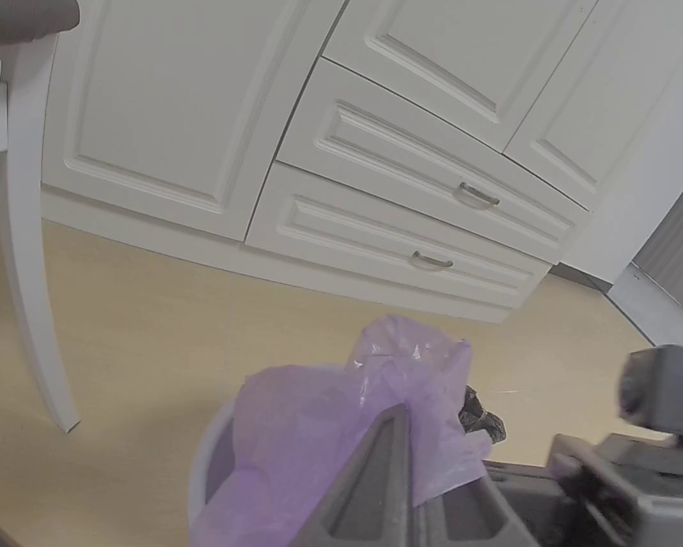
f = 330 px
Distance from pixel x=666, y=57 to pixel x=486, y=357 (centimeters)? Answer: 91.2
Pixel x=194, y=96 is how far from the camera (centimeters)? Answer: 45.7
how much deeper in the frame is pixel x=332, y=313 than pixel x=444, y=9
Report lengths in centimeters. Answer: 31.5
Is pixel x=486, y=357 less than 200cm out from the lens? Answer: Yes.
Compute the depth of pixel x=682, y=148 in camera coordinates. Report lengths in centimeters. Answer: 125.8
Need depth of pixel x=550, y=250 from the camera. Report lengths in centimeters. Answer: 78.0
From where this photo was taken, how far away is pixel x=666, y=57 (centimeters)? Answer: 44.5
